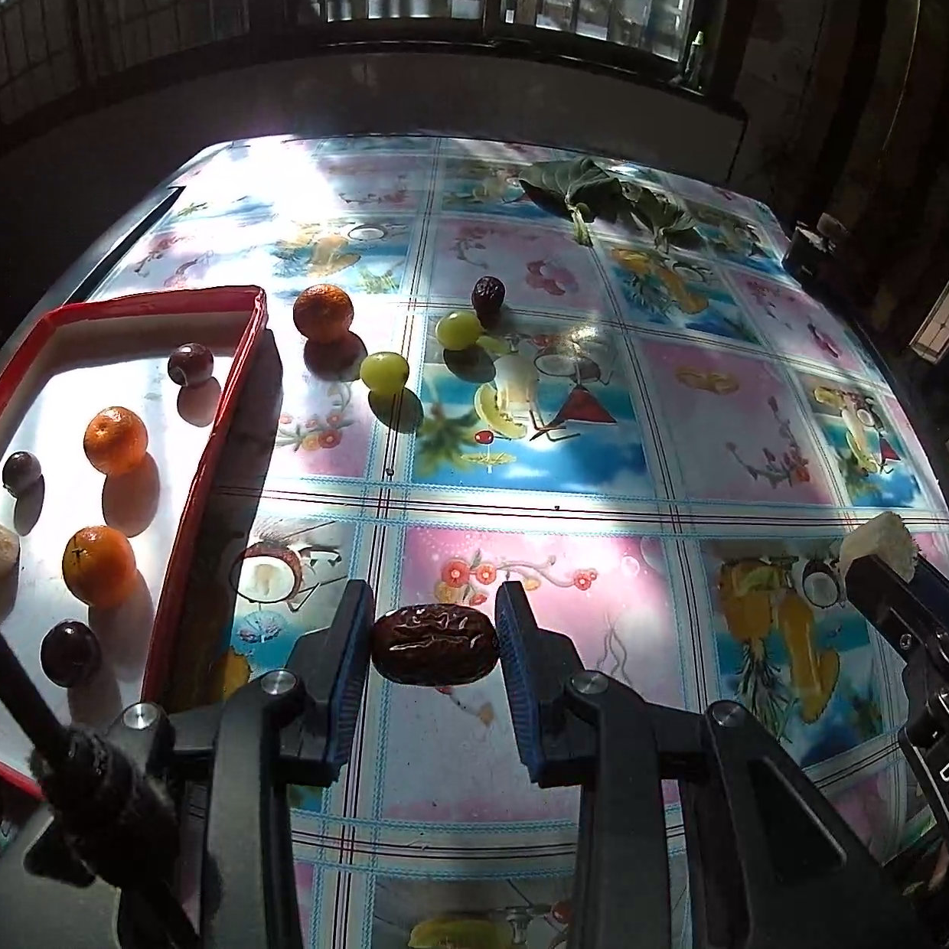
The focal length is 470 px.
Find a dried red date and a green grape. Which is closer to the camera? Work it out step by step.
Dried red date: pixel (432, 643), depth ≈ 10.6 cm
Green grape: pixel (386, 373), depth ≈ 24.6 cm
Comparison: 10.6 < 24.6
Closer: dried red date
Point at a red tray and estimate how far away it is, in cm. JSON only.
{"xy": [88, 356], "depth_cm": 27.0}
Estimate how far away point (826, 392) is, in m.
0.284
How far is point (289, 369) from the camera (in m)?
0.266
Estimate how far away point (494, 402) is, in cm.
25.5
